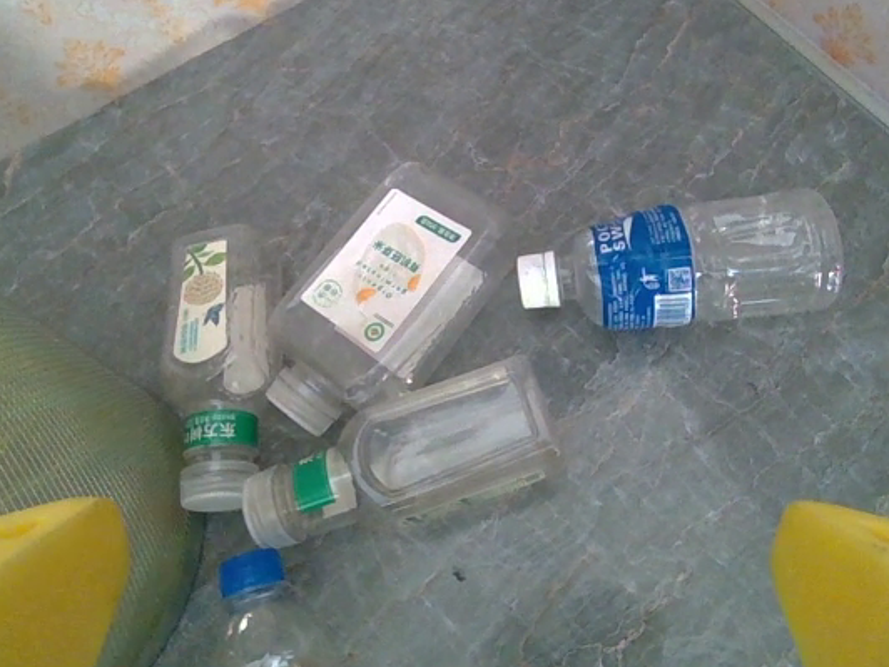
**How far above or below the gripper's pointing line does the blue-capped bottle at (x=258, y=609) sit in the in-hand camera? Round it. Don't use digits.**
Down by twenty-one centimetres.

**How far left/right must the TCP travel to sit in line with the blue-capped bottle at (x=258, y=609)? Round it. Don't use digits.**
Left by nine centimetres.

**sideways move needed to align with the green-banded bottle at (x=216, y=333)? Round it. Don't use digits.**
Left by thirteen centimetres.

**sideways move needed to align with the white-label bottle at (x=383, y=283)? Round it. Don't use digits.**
Left by four centimetres.

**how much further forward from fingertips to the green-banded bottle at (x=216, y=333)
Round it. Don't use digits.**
Twenty-five centimetres.

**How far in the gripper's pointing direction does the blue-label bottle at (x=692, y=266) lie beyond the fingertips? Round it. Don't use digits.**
Twenty-three centimetres.

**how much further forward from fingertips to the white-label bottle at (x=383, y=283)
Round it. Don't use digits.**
Twenty-six centimetres.

